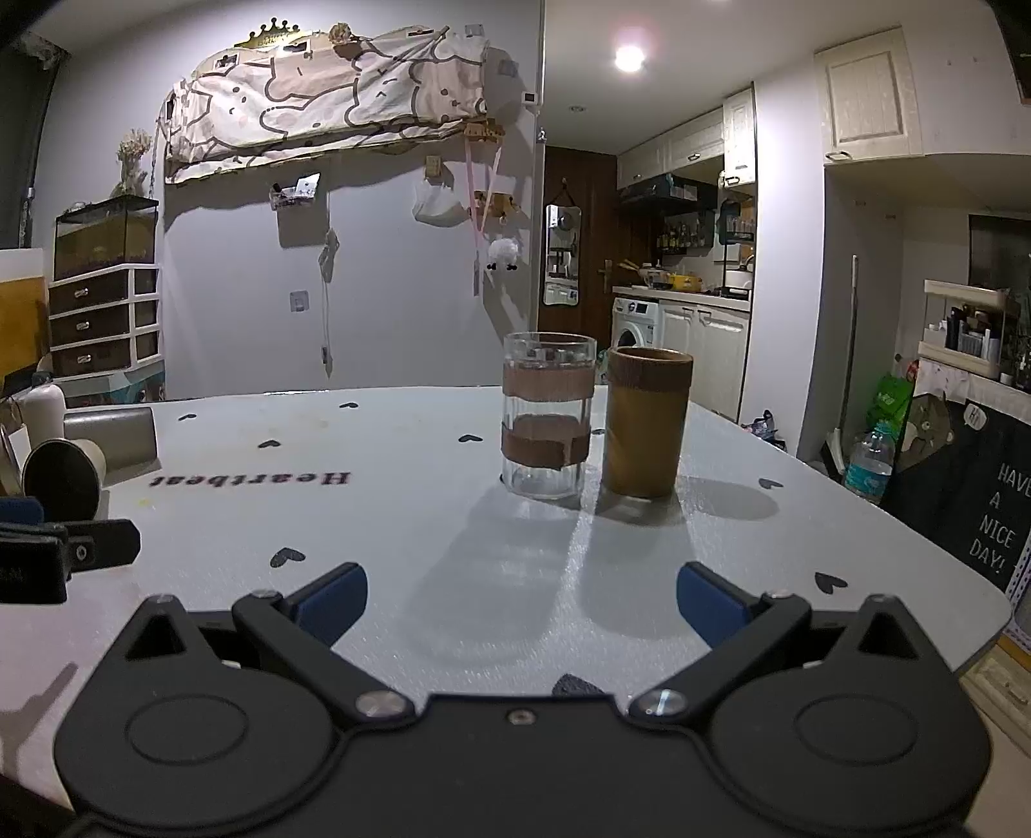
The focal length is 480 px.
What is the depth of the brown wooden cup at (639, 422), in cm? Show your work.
True size ~ 6.7 cm
Endpoints: (605, 418), (683, 427)
Apparent size = sqrt((683 - 605)**2 + (427 - 418)**2) = 79 px
Distance = focal length * true size / apparent size = 480 * 6.7 / 79 = 40.7 cm
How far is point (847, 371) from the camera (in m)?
1.450
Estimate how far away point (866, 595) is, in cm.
25.7
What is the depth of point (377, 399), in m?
0.678
